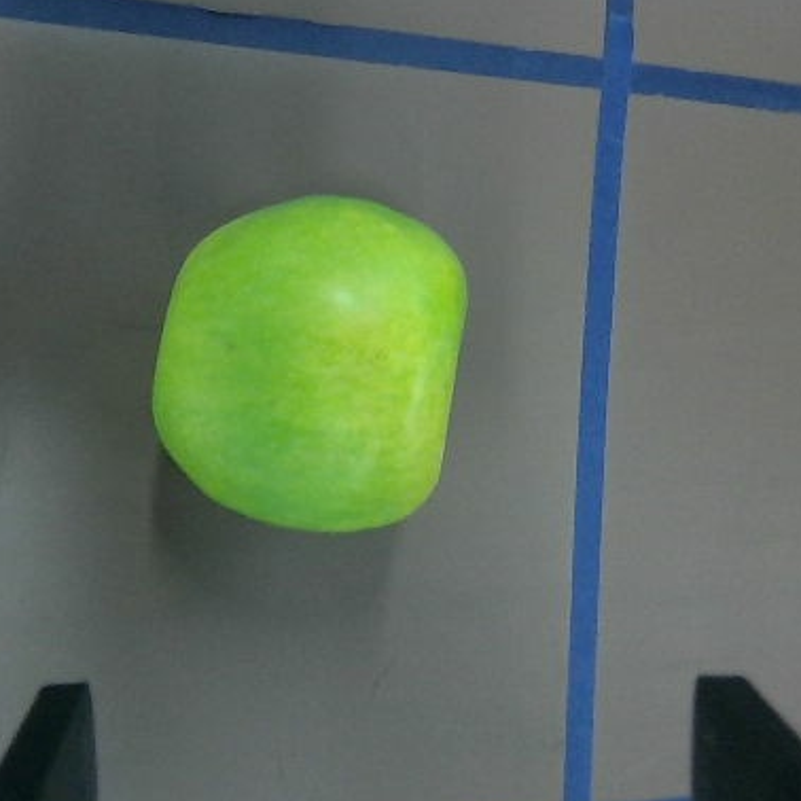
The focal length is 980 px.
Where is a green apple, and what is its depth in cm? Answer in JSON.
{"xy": [316, 312], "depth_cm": 21.1}
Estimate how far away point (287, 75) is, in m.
0.281
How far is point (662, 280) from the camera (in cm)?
31.7
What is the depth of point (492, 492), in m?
0.305
